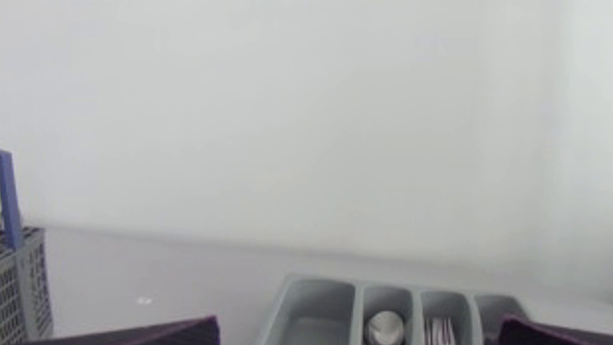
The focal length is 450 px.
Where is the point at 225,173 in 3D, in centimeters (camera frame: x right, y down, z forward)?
(-14.9, 0.1, 81.7)

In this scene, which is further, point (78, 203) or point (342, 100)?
point (78, 203)

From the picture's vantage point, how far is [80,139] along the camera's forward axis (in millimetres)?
833

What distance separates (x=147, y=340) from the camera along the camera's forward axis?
7.2 cm

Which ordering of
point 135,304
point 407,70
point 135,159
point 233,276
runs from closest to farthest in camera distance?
1. point 135,304
2. point 233,276
3. point 407,70
4. point 135,159

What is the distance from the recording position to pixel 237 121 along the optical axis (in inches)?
31.61

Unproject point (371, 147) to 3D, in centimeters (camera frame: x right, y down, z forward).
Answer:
(11.4, -4.4, 78.8)

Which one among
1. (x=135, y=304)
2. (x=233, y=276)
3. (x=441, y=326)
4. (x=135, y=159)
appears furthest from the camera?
(x=135, y=159)

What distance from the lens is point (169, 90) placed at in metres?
0.806

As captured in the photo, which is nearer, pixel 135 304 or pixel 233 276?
pixel 135 304

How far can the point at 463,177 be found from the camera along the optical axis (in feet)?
2.565

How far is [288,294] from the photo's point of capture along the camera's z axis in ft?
1.611

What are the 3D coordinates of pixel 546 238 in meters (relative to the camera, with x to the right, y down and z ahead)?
(0.464, 0.124, 0.782)

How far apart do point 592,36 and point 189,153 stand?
80.1cm

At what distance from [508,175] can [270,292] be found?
0.480m

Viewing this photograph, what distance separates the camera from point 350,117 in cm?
78.5

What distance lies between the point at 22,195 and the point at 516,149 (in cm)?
102.6

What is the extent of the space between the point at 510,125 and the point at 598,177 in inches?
8.67

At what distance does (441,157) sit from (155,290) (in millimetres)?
525

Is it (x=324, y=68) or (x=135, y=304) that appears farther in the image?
(x=324, y=68)

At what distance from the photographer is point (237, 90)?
796mm

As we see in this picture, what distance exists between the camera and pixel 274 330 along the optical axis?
416 millimetres
